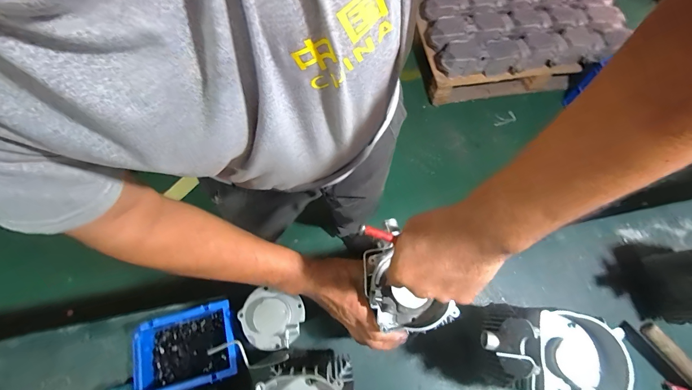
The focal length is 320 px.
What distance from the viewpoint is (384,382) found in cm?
55.8

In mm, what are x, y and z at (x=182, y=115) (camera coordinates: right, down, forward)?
(-98, -48, 190)

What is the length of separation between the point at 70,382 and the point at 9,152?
1.876ft

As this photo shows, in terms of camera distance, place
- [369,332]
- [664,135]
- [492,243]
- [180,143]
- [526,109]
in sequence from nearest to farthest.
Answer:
[664,135] → [180,143] → [492,243] → [369,332] → [526,109]

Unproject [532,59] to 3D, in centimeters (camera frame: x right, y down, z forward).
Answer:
(89.8, -65.3, 152.0)

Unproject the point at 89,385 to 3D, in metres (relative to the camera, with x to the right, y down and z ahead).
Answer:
(-0.445, 0.330, 0.549)

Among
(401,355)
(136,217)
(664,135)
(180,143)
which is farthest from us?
(401,355)

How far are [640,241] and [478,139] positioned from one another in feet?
3.18

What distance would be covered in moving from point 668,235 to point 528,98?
1.17 metres

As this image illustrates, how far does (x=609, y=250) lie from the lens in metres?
0.66

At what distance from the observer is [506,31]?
154.7 centimetres

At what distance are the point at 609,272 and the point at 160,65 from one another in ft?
2.70

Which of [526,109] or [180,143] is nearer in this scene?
[180,143]

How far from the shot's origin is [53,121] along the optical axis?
0.17 metres

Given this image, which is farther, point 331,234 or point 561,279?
point 331,234

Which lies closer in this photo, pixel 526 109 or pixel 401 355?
pixel 401 355

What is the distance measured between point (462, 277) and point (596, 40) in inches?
74.25

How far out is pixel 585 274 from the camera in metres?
0.65

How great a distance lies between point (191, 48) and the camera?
6.31 inches

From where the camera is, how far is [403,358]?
57.2 centimetres

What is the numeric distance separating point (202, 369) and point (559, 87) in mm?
1994

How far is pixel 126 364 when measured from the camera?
0.57 meters

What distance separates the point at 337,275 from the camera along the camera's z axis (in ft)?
1.47
